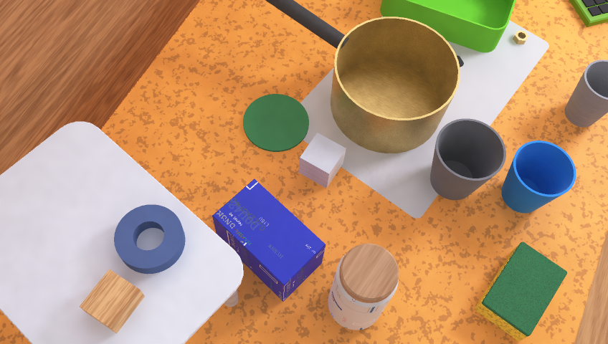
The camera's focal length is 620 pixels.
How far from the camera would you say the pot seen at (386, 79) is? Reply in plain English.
The estimated depth of the pot seen at (386, 79) from the camera is 928 mm.
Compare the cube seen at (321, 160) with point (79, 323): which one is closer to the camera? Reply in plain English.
From the camera's viewpoint, the closer of the cube seen at (321, 160) and point (79, 323) is point (79, 323).
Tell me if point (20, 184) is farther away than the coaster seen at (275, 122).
No
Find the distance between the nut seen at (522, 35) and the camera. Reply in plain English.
The camera is separated from the nut seen at (522, 35) by 976 mm.
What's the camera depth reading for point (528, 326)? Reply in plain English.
The z-distance from the camera to point (528, 326) is 738 mm.
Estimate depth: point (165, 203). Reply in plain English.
The estimated depth of point (165, 203) from the camera is 676 mm.
